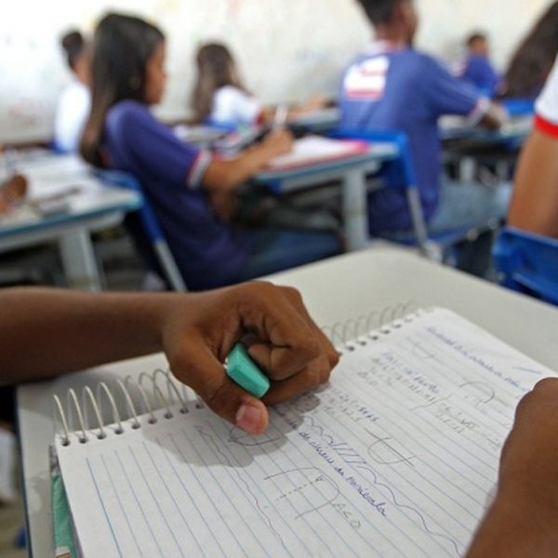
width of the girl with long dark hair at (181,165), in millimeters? My estimate is 429 mm.
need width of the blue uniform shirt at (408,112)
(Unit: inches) Approximately 16.7 in.
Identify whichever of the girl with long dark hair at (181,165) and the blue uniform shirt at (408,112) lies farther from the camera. The farther one is the blue uniform shirt.
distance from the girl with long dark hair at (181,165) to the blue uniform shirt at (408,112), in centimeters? Best guess: 82.0 cm.
